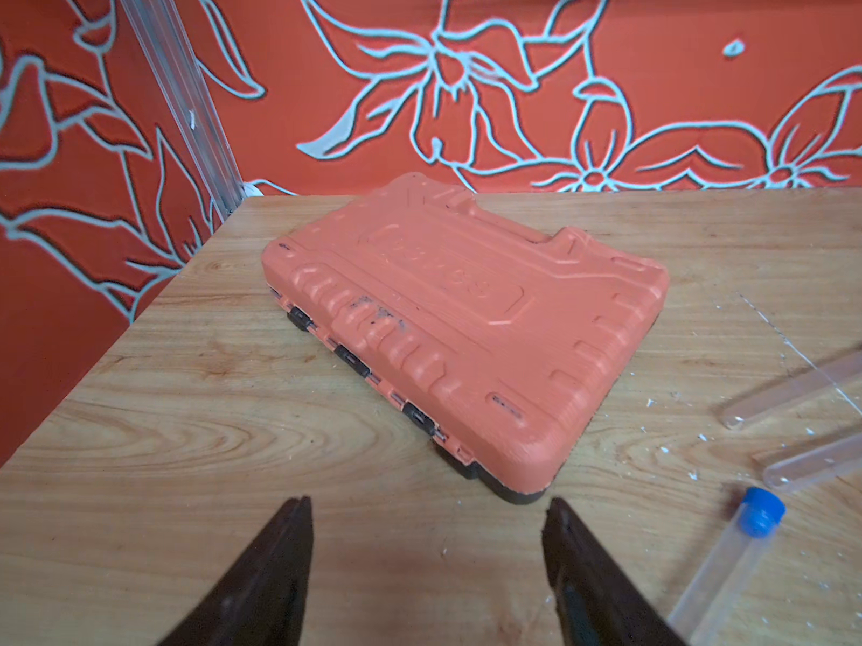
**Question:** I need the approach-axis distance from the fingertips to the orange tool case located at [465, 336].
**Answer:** 12.3 cm

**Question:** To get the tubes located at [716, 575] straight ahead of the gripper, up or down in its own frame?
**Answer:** Down

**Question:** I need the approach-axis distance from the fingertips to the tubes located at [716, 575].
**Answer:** 3.9 cm

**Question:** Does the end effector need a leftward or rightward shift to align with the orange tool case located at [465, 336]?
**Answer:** Right

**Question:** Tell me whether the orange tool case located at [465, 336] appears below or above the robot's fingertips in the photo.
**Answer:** Above

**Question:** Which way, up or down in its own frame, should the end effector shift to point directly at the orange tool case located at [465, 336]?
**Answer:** Down

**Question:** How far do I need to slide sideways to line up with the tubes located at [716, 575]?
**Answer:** 13.8 cm to the right

